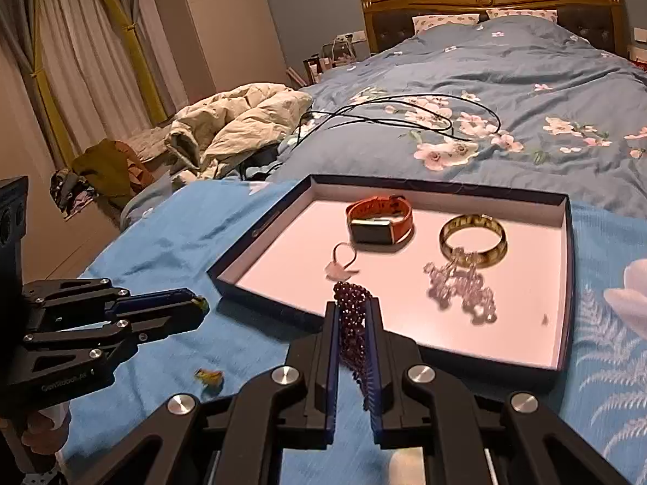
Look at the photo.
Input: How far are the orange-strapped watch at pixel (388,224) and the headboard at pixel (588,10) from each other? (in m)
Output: around 2.143 meters
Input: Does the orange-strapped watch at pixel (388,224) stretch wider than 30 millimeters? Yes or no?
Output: yes
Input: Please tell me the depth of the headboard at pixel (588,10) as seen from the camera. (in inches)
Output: around 50.6 inches
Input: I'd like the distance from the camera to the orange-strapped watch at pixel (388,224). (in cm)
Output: around 30.2 centimeters
